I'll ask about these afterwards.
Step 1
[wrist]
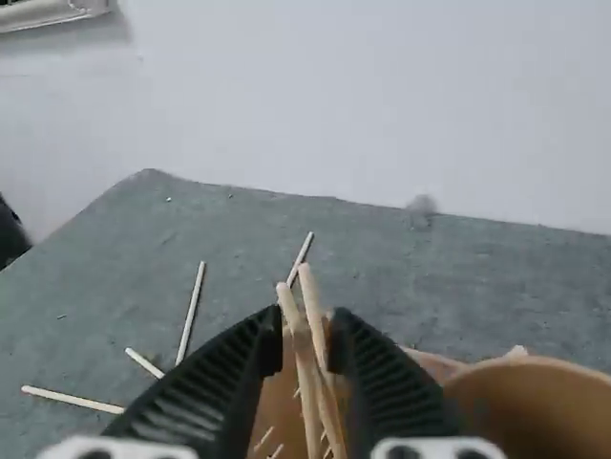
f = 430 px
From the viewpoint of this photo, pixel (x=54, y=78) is 657 millimeters away.
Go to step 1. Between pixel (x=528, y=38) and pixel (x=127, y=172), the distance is 639 millimeters.
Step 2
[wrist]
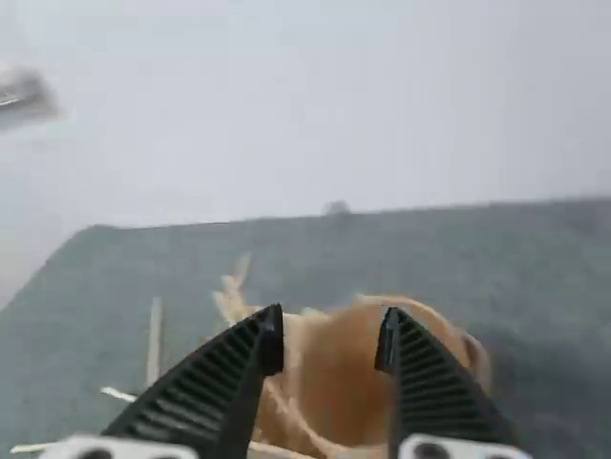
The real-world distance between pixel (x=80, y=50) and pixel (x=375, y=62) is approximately 352 millimeters.
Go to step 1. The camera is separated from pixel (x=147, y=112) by 622 millimeters.
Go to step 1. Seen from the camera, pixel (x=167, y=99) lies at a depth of 587 millimeters.
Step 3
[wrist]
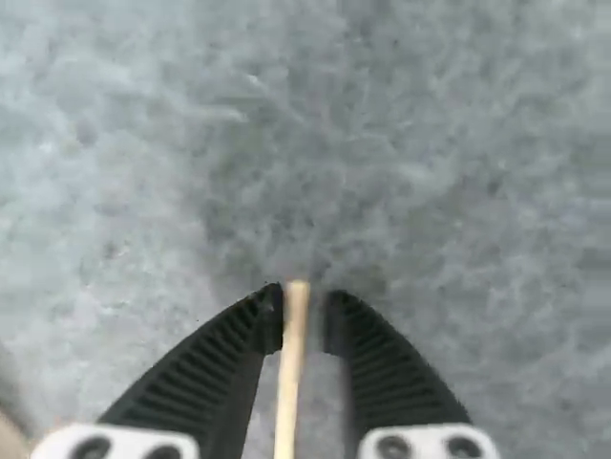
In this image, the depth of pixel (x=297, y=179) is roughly 117 millimeters.
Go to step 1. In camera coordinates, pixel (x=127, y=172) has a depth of 747 millimeters.
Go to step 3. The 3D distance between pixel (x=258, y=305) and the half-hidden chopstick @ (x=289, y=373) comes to 27 millimeters.
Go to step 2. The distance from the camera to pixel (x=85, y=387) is 470 millimeters.
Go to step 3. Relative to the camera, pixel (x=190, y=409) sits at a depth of 82 millimeters.
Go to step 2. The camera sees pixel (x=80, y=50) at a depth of 516 millimeters.
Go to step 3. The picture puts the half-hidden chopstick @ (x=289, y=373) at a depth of 129 millimeters.
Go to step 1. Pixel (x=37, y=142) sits 813 millimeters from the camera.
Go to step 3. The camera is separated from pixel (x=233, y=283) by 127 millimeters.
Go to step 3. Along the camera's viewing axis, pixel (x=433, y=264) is 116 millimeters out.
